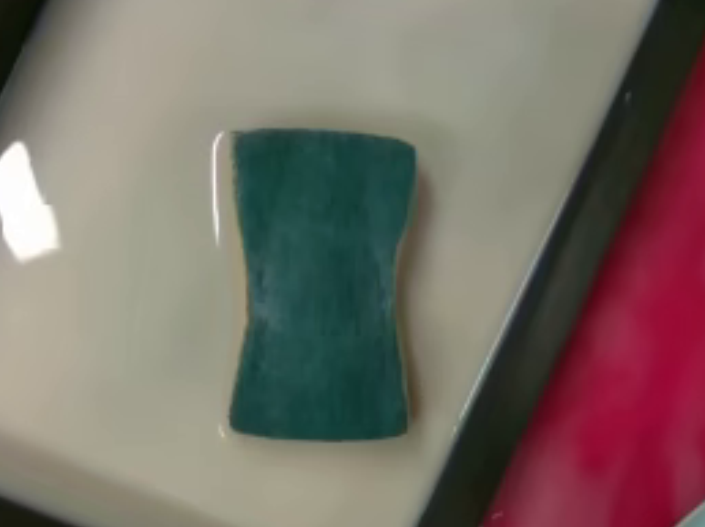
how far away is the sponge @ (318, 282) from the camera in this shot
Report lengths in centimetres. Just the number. 25.6
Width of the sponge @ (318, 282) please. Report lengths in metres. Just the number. 0.044
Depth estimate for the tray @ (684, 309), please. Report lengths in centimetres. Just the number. 30.8
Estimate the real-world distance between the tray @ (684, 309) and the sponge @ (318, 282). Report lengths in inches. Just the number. 5.1
